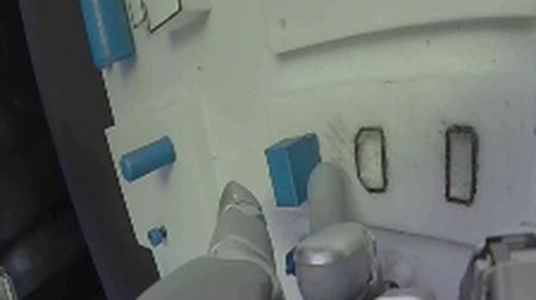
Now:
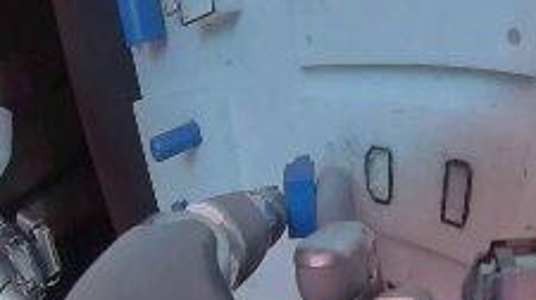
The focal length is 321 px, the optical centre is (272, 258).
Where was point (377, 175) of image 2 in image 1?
[368, 161]
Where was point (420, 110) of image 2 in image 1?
[411, 78]
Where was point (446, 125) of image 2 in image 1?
[442, 89]
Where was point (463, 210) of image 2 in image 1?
[470, 184]
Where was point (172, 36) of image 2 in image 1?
[141, 50]
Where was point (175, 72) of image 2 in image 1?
[145, 88]
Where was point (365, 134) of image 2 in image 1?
[352, 116]
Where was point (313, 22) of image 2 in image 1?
[286, 3]
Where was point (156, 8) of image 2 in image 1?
[123, 22]
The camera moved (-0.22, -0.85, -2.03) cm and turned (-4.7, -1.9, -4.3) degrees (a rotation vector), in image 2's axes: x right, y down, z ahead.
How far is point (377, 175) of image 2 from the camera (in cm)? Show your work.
Match in image 1: (368, 161)
Lens distortion: too large to triangulate
Estimated depth: about 14.3 cm
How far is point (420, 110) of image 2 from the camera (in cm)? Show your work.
Match in image 1: (411, 78)
Lens distortion: too large to triangulate
Estimated depth: about 11.8 cm
